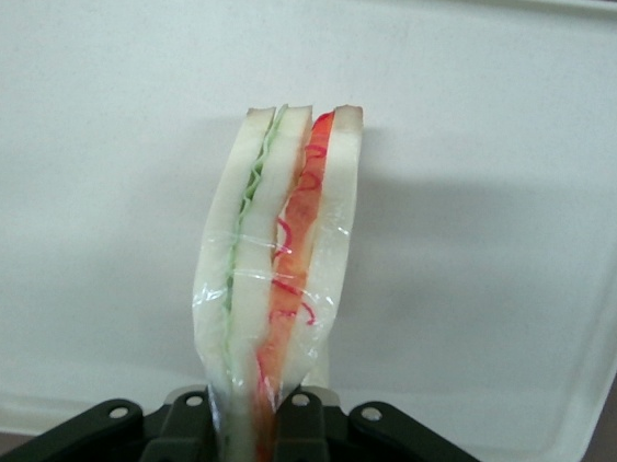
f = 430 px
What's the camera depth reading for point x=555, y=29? The depth is 20.1 cm.
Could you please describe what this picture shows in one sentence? A sandwich in clear plastic wrapping, with green and reddish-orange fillings between slices of white bread, is positioned between the black fingers of a gripper above a white tray-like surface.
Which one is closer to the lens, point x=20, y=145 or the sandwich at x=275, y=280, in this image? Closer: the sandwich at x=275, y=280
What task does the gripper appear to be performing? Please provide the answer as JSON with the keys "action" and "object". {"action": "grasping or handling", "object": "wrapped sandwich"}
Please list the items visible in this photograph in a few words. Wrapped sandwich, black gripper, white tray.
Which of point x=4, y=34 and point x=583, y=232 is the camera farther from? Point x=583, y=232 is further away.
